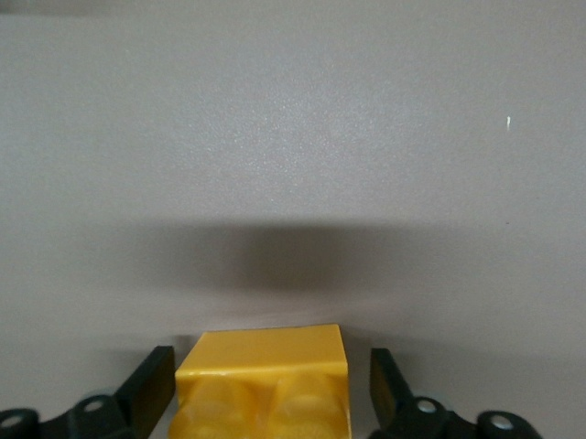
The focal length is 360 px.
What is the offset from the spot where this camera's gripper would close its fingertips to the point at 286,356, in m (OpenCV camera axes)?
(0.007, -0.011, -0.027)

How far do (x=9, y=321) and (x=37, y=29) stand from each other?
12.7 centimetres

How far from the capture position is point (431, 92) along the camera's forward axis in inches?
5.80

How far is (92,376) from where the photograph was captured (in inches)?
6.30

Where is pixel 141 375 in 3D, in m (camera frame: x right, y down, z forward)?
(-0.055, 0.054, 0.125)

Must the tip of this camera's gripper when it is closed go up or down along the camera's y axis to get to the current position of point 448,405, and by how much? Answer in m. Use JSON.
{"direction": "down", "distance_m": 0.020}

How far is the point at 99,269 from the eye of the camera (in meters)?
0.156

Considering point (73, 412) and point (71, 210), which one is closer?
point (73, 412)

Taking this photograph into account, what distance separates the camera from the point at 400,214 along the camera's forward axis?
15.2 cm

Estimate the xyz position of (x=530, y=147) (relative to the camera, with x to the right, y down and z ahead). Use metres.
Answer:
(0.099, -0.032, 0.149)

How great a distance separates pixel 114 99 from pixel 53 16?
41mm

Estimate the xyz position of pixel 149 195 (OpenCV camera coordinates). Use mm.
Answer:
(-63, -12, 153)

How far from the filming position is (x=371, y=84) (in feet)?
0.484

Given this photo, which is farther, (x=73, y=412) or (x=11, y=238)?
(x=11, y=238)

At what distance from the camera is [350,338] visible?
0.518ft

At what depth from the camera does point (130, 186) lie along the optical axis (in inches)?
5.99

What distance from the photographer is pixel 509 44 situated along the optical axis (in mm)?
145

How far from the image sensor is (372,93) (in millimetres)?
148

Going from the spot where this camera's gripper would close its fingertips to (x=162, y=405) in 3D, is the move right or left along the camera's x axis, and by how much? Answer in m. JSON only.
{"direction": "left", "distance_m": 0.042}

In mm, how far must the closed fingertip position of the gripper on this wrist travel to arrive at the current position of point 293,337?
21

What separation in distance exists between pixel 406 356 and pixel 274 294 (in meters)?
0.066

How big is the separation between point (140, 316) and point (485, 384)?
158 millimetres

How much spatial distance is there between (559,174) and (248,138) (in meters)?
0.133

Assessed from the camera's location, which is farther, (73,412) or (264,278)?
(264,278)
